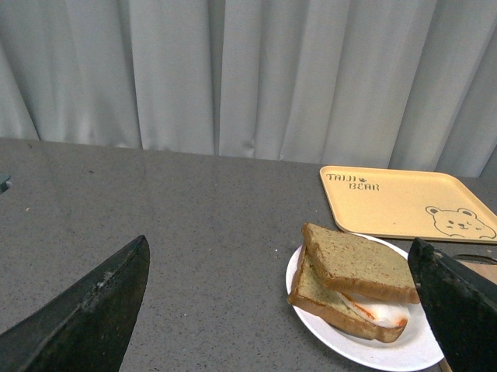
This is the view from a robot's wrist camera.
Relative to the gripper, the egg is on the right.
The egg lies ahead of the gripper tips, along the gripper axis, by one hundred fifty-three millimetres.
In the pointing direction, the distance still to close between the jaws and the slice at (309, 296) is one hundred sixty-six millimetres.
